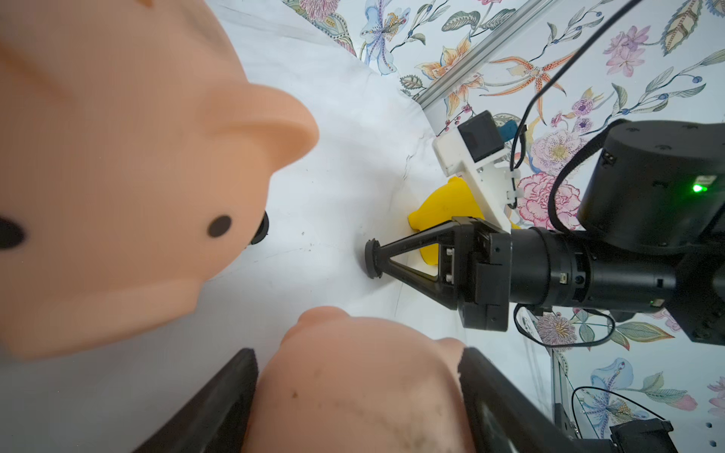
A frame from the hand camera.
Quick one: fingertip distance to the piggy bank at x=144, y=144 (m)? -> 0.090 m in a straight line.
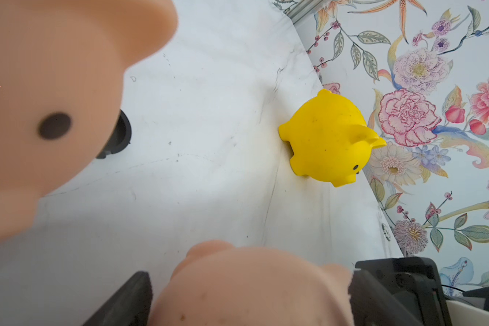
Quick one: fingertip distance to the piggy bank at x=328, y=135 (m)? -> 0.230 m in a straight line.
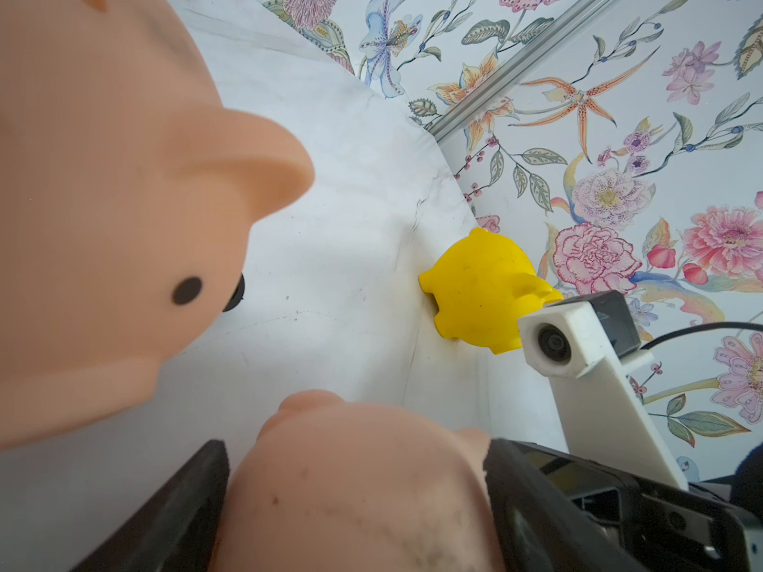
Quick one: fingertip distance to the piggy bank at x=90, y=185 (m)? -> 0.089 m in a straight line.
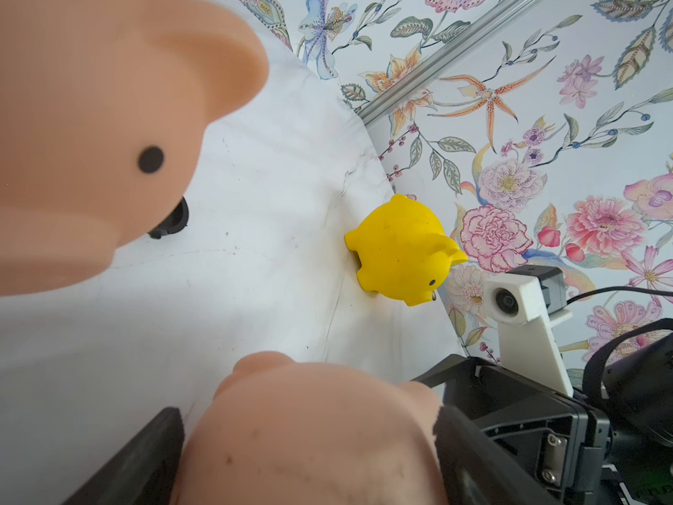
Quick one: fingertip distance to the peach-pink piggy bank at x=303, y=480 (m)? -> 0.027 m in a straight line.
